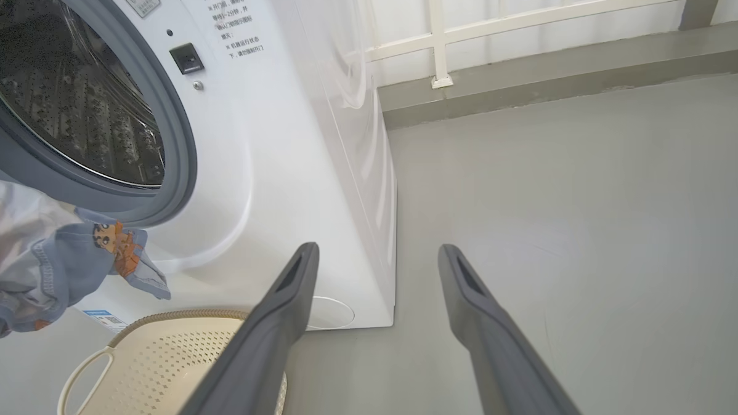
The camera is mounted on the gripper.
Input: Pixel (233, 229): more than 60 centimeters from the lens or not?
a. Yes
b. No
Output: b
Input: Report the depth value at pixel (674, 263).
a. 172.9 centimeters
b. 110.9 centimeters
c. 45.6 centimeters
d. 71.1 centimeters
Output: c
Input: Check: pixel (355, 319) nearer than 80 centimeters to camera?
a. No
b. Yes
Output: b
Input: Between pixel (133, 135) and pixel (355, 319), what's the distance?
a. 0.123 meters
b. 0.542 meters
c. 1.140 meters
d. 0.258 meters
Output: b
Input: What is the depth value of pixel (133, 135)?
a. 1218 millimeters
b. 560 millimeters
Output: b
